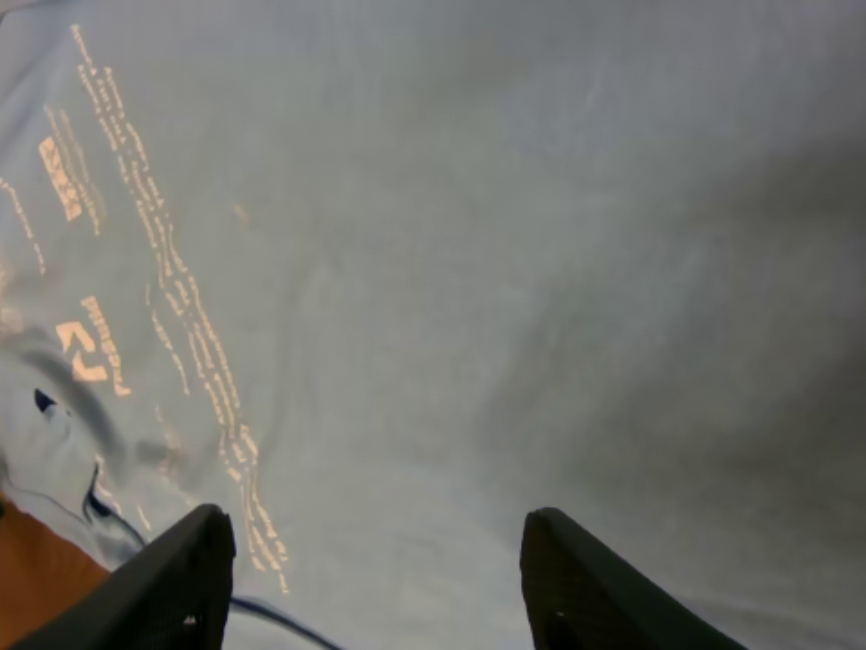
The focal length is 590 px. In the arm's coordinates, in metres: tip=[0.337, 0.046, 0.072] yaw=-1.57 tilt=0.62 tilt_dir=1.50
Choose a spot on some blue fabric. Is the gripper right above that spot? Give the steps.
Blue fabric: at (527, 271)
Spot straight below the gripper: (553, 361)
Offset right in the picture: about -0.010 m
Offset up in the picture: about 0.023 m
Picture right, in the arm's axes = (cos(yaw), sin(yaw)) = (cos(-1.57), sin(-1.57)) = (0.001, -1.000)
Picture up, in the arm's axes = (-sin(yaw), cos(yaw)) = (1.000, 0.001)
Move = offset right * picture right + offset up * picture up = -0.010 * (0.001, -1.000) + 0.023 * (1.000, 0.001) = (0.023, 0.010) m
Target = tip + move = (0.337, 0.046) + (0.023, 0.010) = (0.360, 0.056) m
Distance to move = sqrt(0.023^2 + 0.010^2) = 0.025 m
Lined up (within 0.02 m)? 0.025 >= 0.02, so no
